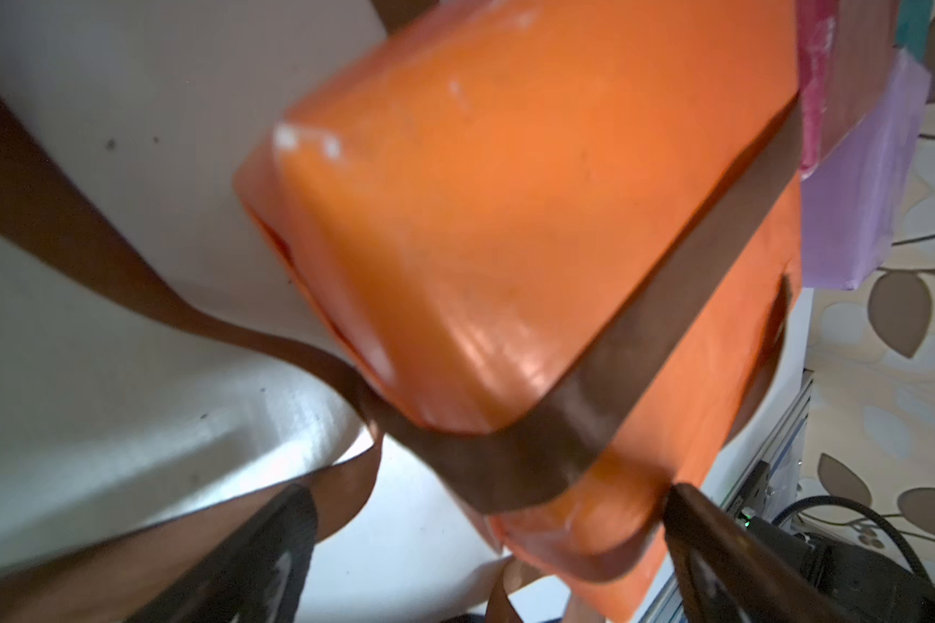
Wrist-cam up/down from the gripper's centerline toward the orange box located at (507, 196) ... Up.
TCP lateral offset to the orange box located at (507, 196) ... 0.2 centimetres to the right.
